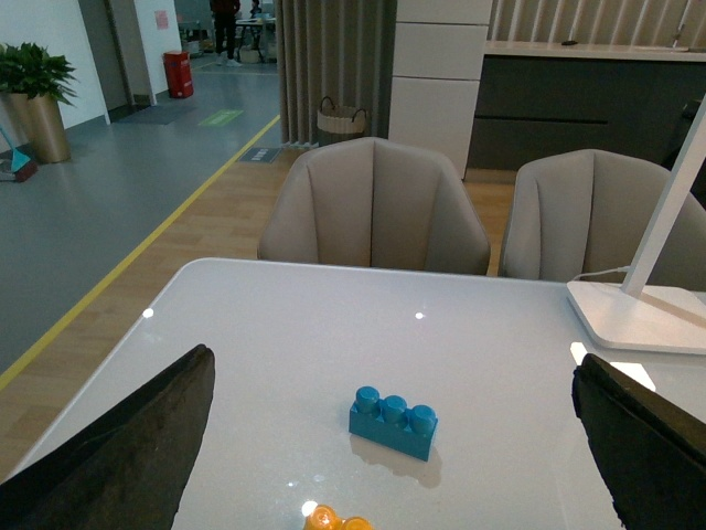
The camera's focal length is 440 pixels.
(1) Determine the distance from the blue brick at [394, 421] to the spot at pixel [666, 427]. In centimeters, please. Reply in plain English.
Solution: Around 41.3 cm.
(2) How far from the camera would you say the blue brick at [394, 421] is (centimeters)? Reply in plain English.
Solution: Around 46.5 cm.
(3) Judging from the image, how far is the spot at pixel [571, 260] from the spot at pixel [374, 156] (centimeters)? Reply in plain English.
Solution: About 47.0 cm, straight-line.
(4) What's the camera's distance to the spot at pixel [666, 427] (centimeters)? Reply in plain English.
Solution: It's roughly 7.4 cm from the lens.
